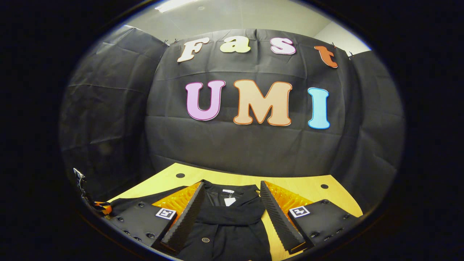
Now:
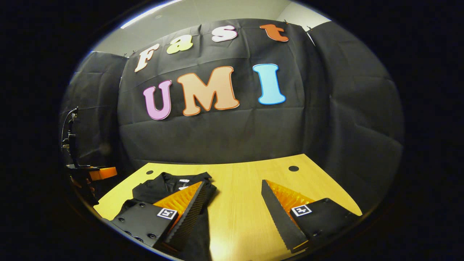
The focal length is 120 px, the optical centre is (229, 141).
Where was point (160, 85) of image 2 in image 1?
[210, 84]
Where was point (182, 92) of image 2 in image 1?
[237, 98]
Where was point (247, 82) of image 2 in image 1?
[301, 102]
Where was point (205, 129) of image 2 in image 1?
[253, 141]
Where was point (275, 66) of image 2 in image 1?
[326, 93]
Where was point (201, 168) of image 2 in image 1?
[241, 179]
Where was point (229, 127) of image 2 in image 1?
[277, 143]
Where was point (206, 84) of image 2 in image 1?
[264, 96]
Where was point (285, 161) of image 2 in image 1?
[317, 180]
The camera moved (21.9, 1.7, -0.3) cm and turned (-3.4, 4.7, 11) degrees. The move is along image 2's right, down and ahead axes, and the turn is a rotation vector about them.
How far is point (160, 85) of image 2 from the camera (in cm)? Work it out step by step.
In image 1: (210, 84)
Lens distortion: too large to triangulate
Depth by eye ~ 64.3 cm
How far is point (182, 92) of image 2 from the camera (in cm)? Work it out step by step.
In image 1: (237, 98)
Lens distortion: too large to triangulate
Depth by eye ~ 65.5 cm
